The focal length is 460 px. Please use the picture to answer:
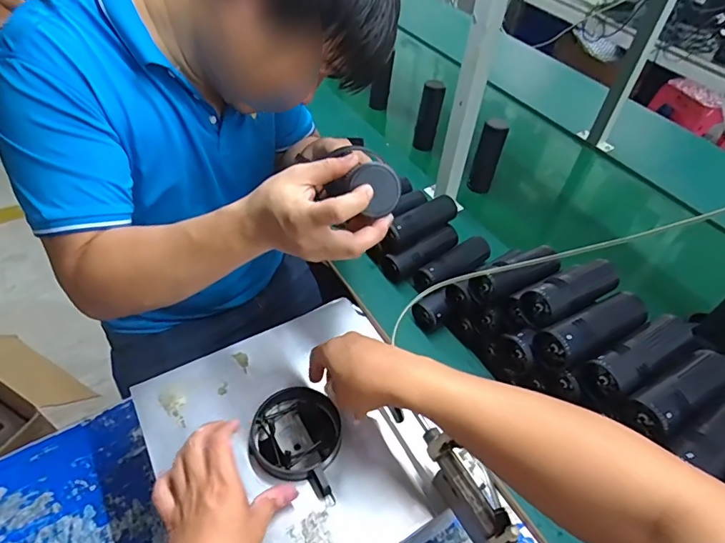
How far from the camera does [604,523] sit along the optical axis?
34.3 centimetres

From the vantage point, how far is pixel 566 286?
636mm

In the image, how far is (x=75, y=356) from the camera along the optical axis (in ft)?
6.36

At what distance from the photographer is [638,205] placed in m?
1.27

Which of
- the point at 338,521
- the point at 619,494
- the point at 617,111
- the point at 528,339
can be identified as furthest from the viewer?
the point at 617,111

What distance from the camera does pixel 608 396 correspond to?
56.9 cm

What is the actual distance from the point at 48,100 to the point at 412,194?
0.67 m

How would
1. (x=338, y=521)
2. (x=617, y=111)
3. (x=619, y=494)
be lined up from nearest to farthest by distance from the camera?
(x=619, y=494)
(x=338, y=521)
(x=617, y=111)

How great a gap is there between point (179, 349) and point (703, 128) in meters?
2.45

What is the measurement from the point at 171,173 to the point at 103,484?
17.18 inches

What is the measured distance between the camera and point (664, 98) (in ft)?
6.95

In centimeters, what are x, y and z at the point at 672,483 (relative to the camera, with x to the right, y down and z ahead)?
(21.6, 14.8, 32.1)

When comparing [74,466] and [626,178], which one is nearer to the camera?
[74,466]

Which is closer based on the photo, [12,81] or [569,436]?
[569,436]

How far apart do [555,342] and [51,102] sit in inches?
25.69

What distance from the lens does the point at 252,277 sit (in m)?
0.83

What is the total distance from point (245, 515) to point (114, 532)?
298 millimetres

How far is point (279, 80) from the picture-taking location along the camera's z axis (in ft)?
1.89

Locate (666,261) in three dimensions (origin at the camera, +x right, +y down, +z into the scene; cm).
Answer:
(97.3, -3.1, 147.2)

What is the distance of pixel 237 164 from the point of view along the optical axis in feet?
2.43

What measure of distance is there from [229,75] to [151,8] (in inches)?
4.54

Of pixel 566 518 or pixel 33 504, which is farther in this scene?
pixel 33 504

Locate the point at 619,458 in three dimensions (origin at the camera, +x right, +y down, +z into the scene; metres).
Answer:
(0.189, 0.137, 0.338)
